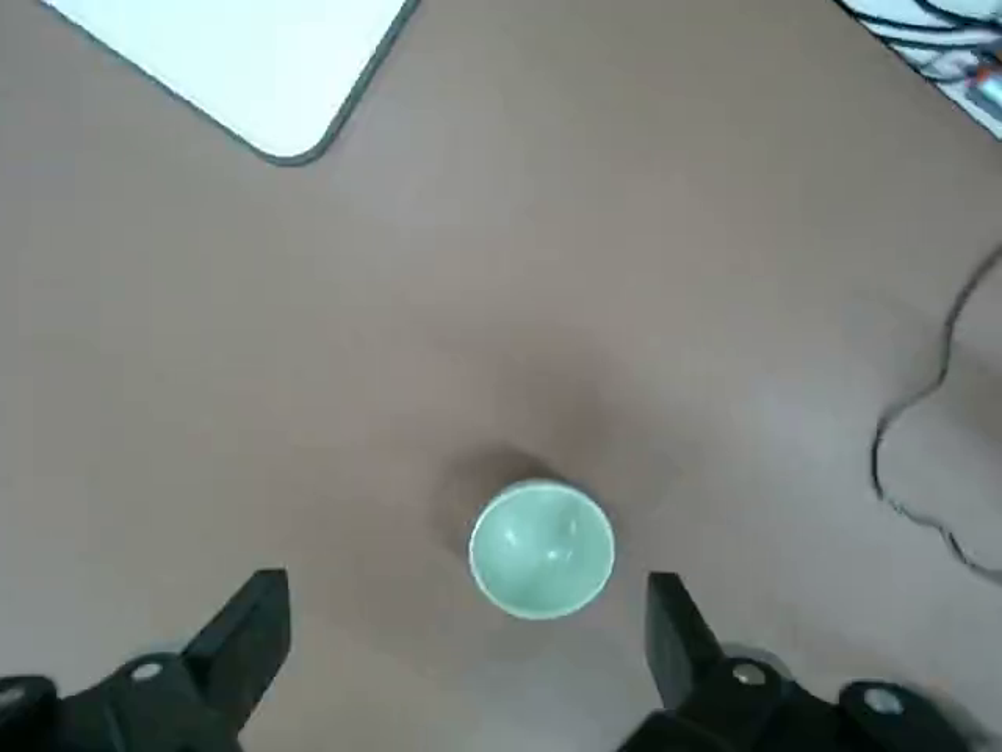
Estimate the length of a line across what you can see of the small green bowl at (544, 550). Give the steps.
Real span ≈ 12.3 cm
Opposite edges: (468, 549), (614, 549)
Span in pixels = 614 − 468 = 146 px
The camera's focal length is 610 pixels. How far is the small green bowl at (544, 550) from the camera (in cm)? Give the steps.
Depth = focal length × real span ÷ span in pixels = 610 × 12.3 ÷ 146 = 51.4 cm
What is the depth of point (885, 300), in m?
0.52
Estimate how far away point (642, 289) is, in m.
0.51
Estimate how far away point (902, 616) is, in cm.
58.0
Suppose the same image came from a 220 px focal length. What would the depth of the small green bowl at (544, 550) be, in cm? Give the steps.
Depth = focal length × real span ÷ span in pixels = 220 × 12.3 ÷ 146 = 18.5 cm
